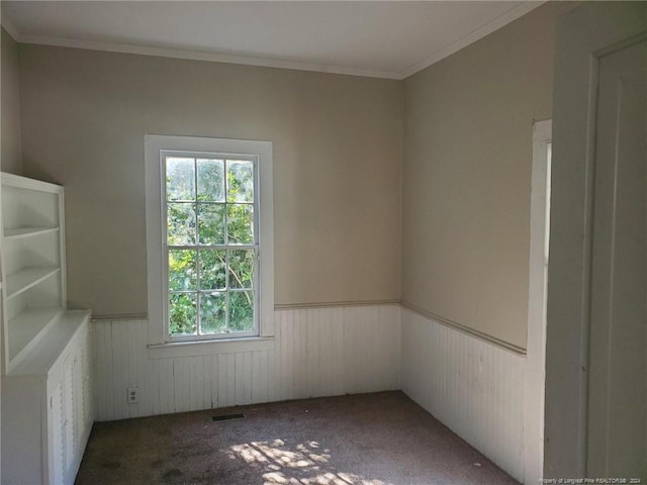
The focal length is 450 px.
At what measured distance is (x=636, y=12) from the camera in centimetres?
76

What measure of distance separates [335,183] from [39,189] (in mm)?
2165

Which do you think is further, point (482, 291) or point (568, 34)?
point (482, 291)

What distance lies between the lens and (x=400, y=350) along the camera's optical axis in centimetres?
408

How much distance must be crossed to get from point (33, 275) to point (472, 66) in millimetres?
3188

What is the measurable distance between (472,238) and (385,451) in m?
1.56

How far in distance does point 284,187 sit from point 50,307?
194 centimetres

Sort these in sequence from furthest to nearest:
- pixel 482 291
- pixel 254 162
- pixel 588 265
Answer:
pixel 254 162, pixel 482 291, pixel 588 265

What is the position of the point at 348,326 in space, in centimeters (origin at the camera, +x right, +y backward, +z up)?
(22, -395, -75)

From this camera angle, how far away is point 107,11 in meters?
2.74

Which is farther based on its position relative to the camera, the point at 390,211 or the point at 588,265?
the point at 390,211

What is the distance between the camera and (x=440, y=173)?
3453 mm

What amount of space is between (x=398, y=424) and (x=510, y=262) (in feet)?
5.02

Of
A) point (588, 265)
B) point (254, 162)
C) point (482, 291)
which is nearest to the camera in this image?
point (588, 265)

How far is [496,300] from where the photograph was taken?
2.88m

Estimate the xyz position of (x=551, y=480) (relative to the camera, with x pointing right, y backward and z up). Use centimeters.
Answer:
(49, -96, -51)

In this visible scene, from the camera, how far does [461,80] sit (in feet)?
10.4

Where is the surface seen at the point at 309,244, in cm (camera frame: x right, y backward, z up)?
(-12, -382, -1)

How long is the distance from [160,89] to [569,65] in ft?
10.4

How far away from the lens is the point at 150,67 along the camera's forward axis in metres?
3.38

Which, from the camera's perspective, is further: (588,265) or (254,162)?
(254,162)

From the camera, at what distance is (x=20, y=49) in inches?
123

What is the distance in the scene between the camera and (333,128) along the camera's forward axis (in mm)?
3828
